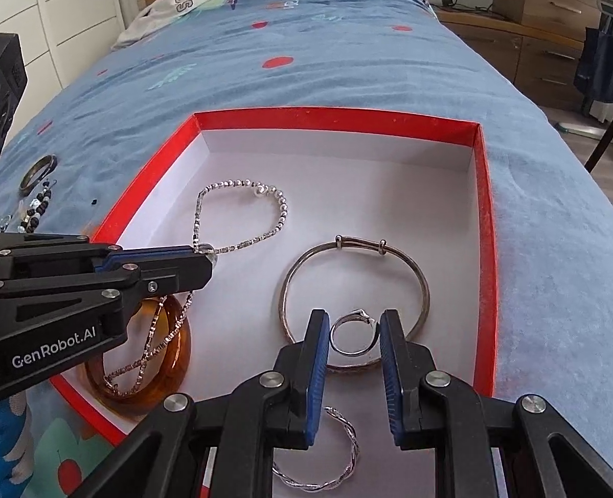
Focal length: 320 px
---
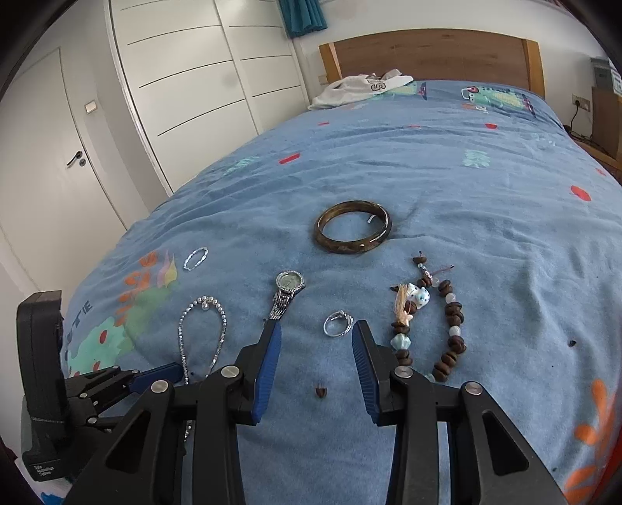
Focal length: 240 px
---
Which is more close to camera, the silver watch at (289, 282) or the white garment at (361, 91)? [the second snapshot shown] It's the silver watch.
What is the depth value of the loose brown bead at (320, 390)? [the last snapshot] Its depth is about 5.1 in.
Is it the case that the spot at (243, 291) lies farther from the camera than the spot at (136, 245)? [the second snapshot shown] No.
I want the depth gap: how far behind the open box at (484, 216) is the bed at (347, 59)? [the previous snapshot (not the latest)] I'd say 9.3 in.
